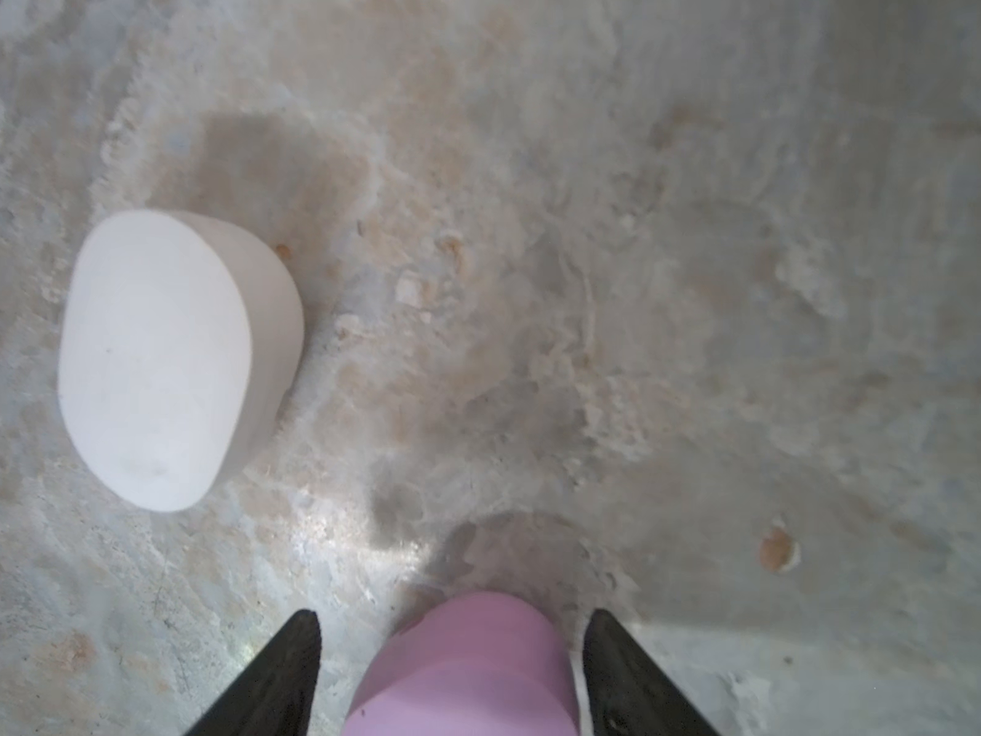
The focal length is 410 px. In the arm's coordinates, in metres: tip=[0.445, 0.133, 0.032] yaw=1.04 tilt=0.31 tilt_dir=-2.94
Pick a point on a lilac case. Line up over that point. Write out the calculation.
Lilac case: at (468, 666)
Where the gripper would land: (448, 628)
Offset right in the image ≈ 0.007 m
Offset up in the image ≈ 0.003 m
Image right, in the arm's axes = (cos(yaw), sin(yaw)) = (cos(1.04), sin(1.04)) = (0.506, 0.862)
Image up, in the arm's axes = (-sin(yaw), cos(yaw)) = (-0.862, 0.506)
Move = offset right * image right + offset up * image up = 0.007 * (0.506, 0.862) + 0.003 * (-0.862, 0.506) = (0.001, 0.008) m
Goal = tip + move = (0.445, 0.133) + (0.001, 0.008) = (0.446, 0.141) m
Distance to move = sqrt(0.001^2 + 0.008^2) = 0.008 m
Lined up to begin with (within 0.02 m)? 0.008 < 0.02, so yes
